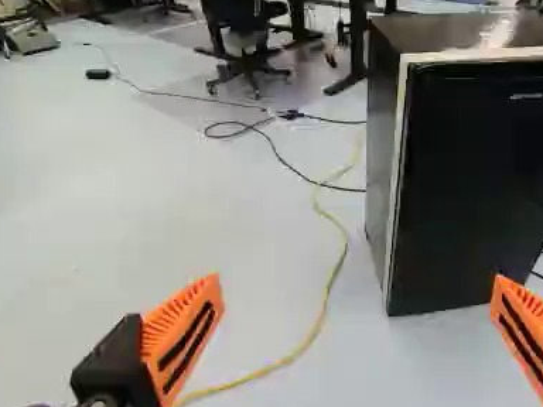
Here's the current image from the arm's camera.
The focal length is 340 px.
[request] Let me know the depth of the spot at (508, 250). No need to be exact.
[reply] 33in.
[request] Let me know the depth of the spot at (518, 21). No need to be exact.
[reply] 29in.
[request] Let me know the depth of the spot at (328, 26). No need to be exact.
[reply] 159in.
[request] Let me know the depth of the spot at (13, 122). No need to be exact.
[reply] 109in.
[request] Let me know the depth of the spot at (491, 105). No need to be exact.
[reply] 23in.
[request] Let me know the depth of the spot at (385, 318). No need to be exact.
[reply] 41in.
